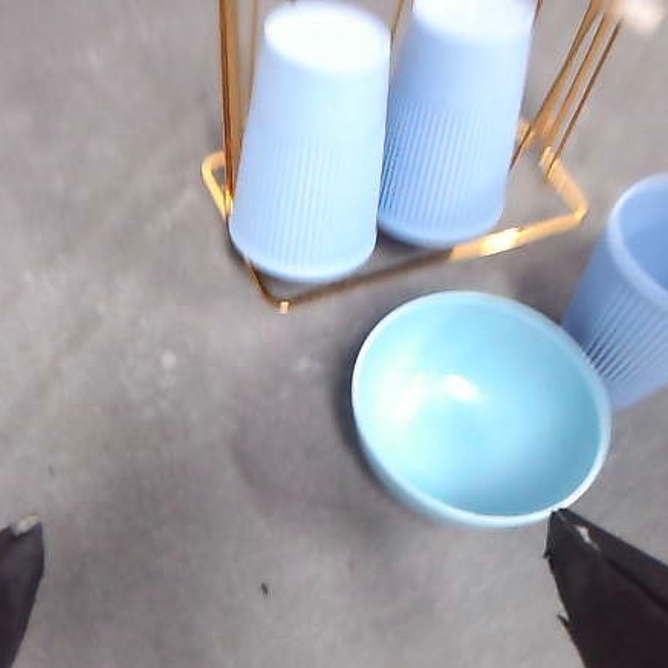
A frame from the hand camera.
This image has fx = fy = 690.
the bowl seen at 480,405 lateral side vs the fingertips = Right.
the bowl seen at 480,405 forward distance from tips along the gripper's pointing direction = 241 mm.
